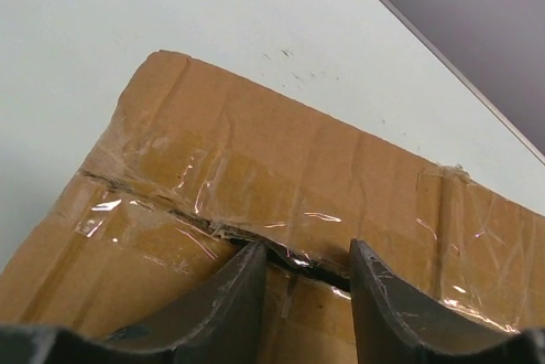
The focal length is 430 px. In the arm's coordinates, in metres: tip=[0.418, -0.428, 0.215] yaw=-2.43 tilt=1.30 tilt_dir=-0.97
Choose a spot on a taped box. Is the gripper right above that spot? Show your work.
Taped box: pixel (205, 161)
Going straight down, the gripper lands at: (300, 245)
Error right in the picture ≈ -0.036 m
Error up in the picture ≈ 0.027 m
Picture right, in the arm's axes = (cos(yaw), sin(yaw)) = (cos(-2.43), sin(-2.43)) = (-0.757, -0.653)
Picture up, in the arm's axes = (-sin(yaw), cos(yaw)) = (0.653, -0.757)
Move = error right · picture right + error up · picture up = -0.036 · (-0.757, -0.653) + 0.027 · (0.653, -0.757) = (0.045, 0.003) m
New position = tip + move = (0.418, -0.428) + (0.045, 0.003) = (0.463, -0.425) m
Distance to move = √(0.045² + 0.003²) = 0.045 m
Lined up (within 0.02 m)? 0.045 ≥ 0.02, so no
